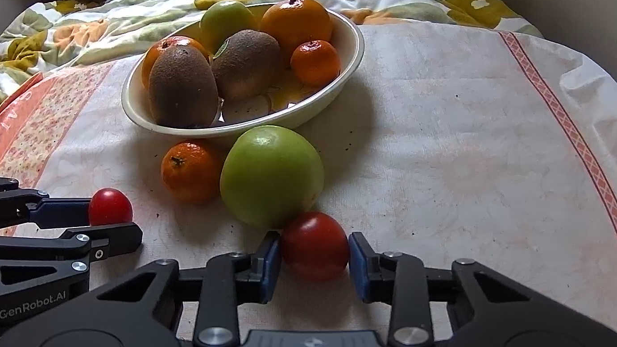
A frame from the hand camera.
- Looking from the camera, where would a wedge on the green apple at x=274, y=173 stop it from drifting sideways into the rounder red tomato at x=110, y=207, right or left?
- left
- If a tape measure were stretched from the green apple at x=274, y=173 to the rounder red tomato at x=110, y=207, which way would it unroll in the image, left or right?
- left
